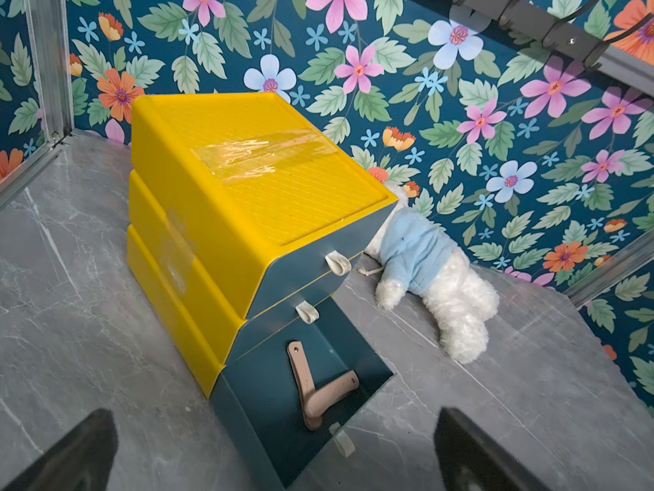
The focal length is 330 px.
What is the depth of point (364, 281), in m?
0.586
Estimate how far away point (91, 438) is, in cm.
7.9
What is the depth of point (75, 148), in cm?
56.1
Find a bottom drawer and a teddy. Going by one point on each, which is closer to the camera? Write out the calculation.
Bottom drawer: at (253, 399), depth ~ 38.2 cm
Teddy: at (428, 269), depth ~ 54.2 cm
Comparison: 38.2 < 54.2
Closer: bottom drawer
